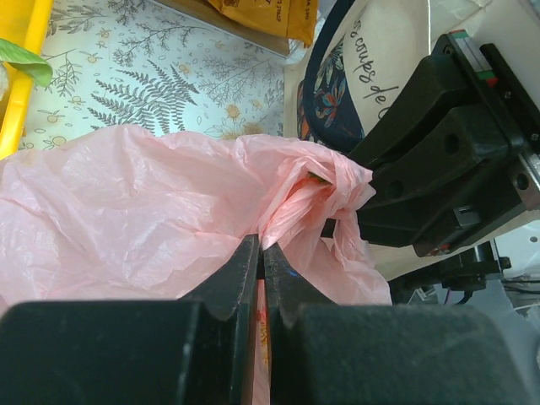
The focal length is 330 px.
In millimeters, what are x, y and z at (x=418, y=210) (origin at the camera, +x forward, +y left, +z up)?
(171, -80, -3)

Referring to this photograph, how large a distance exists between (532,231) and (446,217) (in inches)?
12.28

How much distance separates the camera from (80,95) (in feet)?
1.122

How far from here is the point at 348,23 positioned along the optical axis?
1.168 ft

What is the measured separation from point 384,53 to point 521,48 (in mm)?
212

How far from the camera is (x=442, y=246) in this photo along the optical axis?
0.174 metres

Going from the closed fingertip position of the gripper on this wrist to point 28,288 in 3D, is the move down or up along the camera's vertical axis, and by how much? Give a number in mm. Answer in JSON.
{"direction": "down", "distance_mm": 34}

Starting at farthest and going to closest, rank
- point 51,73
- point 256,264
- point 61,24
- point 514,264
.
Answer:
point 514,264, point 61,24, point 51,73, point 256,264

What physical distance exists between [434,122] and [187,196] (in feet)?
0.462

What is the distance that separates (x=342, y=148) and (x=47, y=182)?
9.30 inches

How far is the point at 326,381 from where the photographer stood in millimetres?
32

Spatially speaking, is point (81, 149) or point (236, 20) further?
point (236, 20)

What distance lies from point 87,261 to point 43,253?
0.030m

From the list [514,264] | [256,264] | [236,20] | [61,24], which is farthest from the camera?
[236,20]

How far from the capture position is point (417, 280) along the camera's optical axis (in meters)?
0.483

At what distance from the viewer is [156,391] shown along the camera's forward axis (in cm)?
3.0

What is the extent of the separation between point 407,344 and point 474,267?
1.455 ft

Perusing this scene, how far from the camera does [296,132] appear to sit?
0.467 m

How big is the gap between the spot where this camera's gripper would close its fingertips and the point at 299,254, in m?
0.028

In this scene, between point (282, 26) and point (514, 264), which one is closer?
point (514, 264)

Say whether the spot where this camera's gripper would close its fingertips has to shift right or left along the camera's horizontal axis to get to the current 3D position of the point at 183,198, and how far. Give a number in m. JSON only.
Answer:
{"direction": "left", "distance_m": 0.049}

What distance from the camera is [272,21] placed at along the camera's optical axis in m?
0.468

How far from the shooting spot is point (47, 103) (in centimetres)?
32.2

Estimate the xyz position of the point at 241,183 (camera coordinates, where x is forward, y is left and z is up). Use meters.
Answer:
(0.182, 0.012, 0.012)

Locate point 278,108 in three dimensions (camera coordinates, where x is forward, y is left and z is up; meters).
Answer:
(0.494, -0.023, 0.145)

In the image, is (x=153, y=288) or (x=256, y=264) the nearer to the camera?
(x=256, y=264)

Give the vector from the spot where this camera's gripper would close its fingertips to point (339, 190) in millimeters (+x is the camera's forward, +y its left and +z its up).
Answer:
(-15, -32, 24)
